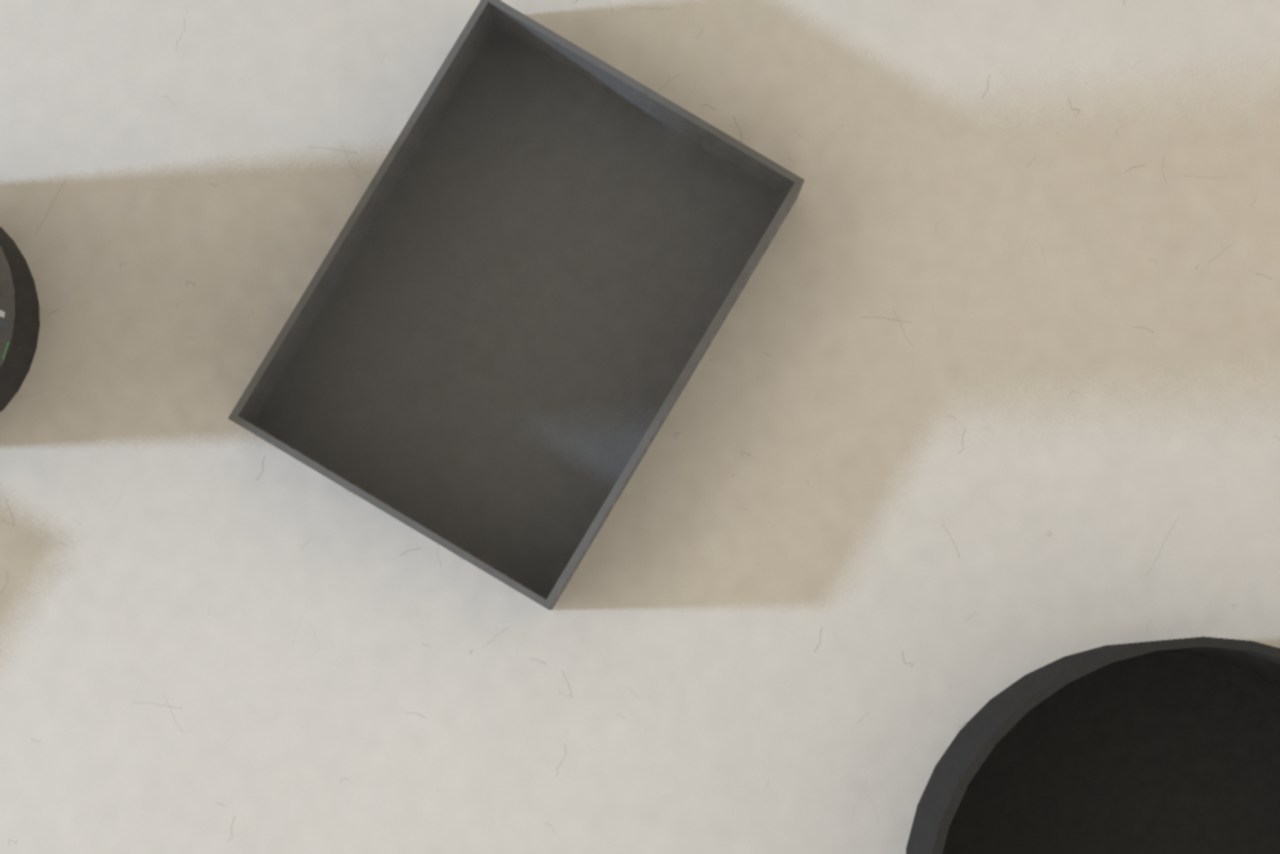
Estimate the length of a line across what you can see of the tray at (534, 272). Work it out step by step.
Physical size ~ 16.6 cm
Endpoints: (390, 514), (645, 86)
Apparent size = sqrt((645 - 390)**2 + (514 - 86)**2) = 498 px
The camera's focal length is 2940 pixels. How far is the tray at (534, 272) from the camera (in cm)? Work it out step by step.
Distance = focal length * physical size / apparent size = 2940 * 16.6 / 498 = 98.0 cm
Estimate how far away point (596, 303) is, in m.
0.984
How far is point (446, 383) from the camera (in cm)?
98.2
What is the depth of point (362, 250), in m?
0.985
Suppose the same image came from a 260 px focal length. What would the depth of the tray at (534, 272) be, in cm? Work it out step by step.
Distance = focal length * physical size / apparent size = 260 * 16.6 / 498 = 8.7 cm
